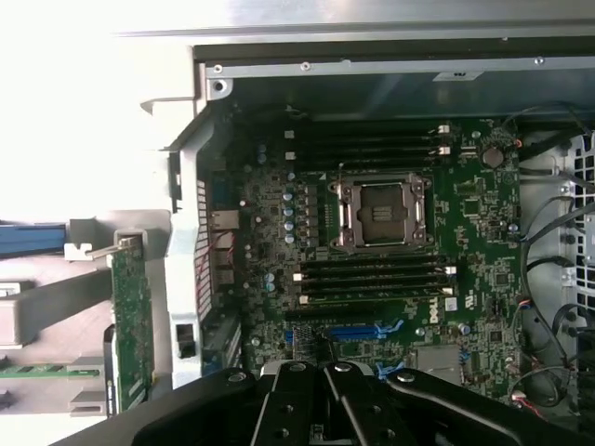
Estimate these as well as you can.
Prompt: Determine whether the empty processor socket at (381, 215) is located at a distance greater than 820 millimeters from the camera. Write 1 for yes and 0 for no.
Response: 0

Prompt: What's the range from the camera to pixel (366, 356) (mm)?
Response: approximately 366 millimeters

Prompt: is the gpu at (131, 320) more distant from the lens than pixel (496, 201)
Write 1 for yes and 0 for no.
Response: 0

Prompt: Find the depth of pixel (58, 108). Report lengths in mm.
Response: approximately 369 millimeters

